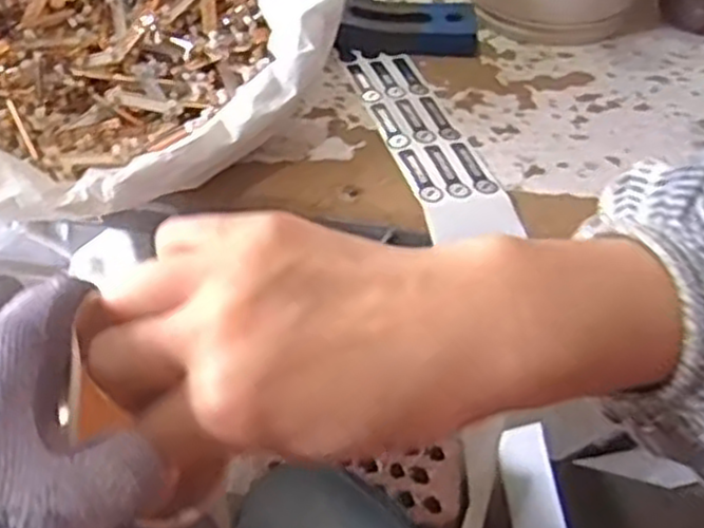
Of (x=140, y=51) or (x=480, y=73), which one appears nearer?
(x=140, y=51)

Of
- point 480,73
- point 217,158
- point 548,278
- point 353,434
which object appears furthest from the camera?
point 480,73

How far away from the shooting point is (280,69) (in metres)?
0.520

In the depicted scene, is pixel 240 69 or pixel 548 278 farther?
pixel 240 69

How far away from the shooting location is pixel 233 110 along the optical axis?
50.2 cm

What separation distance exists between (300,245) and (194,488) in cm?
9.1

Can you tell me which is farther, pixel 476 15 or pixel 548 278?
pixel 476 15

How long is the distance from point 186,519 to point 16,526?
7.3cm

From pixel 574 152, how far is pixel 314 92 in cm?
19.3

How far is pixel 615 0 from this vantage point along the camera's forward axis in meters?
0.660

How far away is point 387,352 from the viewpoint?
0.695 ft

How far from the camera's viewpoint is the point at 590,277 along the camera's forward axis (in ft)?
0.766

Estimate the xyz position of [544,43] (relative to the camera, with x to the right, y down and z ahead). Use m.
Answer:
(0.156, -0.183, 0.667)

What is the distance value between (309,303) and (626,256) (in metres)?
0.095

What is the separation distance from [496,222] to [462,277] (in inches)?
12.14

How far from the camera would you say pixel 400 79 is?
0.628 m

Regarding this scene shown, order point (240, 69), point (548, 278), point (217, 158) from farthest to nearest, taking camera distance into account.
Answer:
1. point (240, 69)
2. point (217, 158)
3. point (548, 278)

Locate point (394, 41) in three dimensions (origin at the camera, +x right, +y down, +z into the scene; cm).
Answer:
(3.5, -18.6, 65.4)

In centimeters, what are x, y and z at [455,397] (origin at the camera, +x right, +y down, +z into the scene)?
(2.5, 3.3, 21.3)

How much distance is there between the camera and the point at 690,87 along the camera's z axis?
64.4cm

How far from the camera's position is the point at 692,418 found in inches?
9.71

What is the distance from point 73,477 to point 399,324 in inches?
3.57

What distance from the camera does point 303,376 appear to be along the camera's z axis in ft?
0.676
